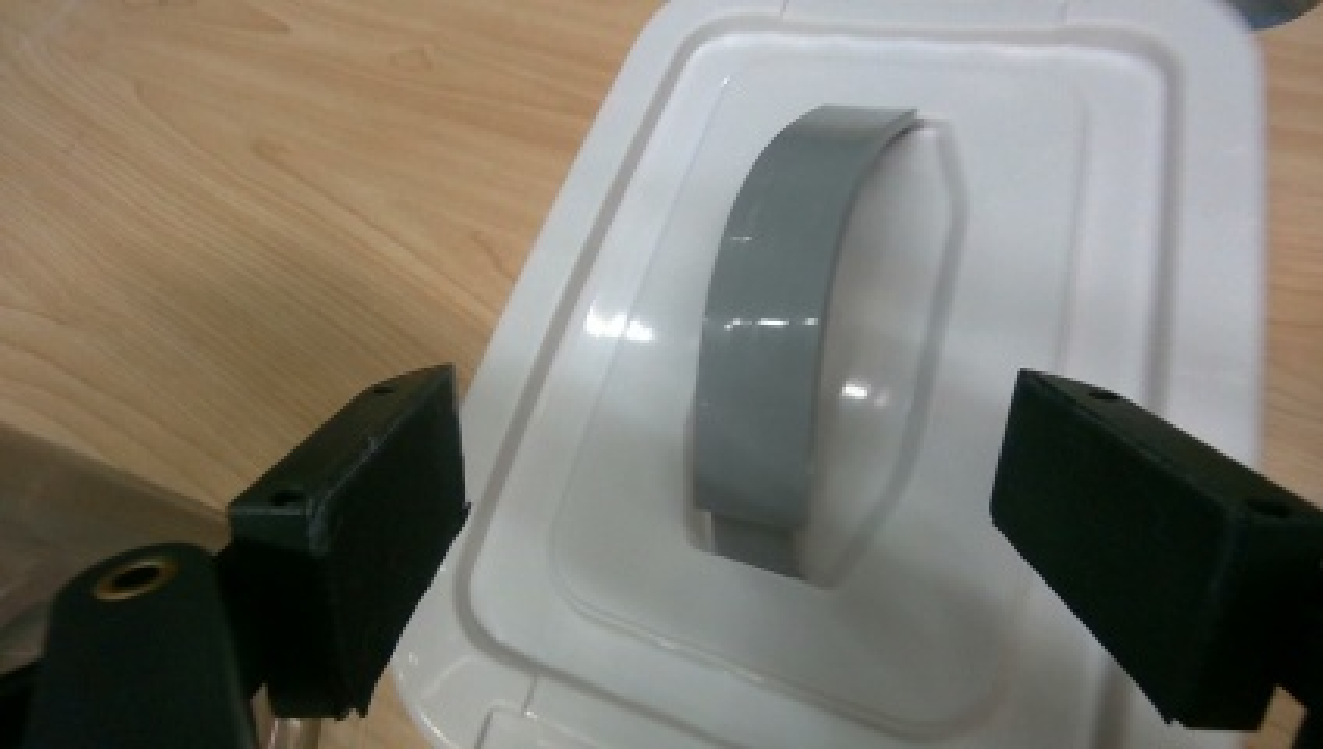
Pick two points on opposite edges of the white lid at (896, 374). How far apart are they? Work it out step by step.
True size ≈ 17.8 cm
Edge pixels: (478, 374), (1255, 374)
Size in pixels = 1255 - 478 = 777 px
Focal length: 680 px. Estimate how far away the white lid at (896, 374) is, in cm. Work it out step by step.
Depth = focal length · true size / size in pixels = 680 · 17.8 / 777 = 15.6 cm
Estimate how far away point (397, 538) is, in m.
0.077
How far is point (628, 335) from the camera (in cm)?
18.8
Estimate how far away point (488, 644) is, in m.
0.160
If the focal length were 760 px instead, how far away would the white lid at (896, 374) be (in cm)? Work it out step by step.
Depth = focal length · true size / size in pixels = 760 · 17.8 / 777 = 17.4 cm
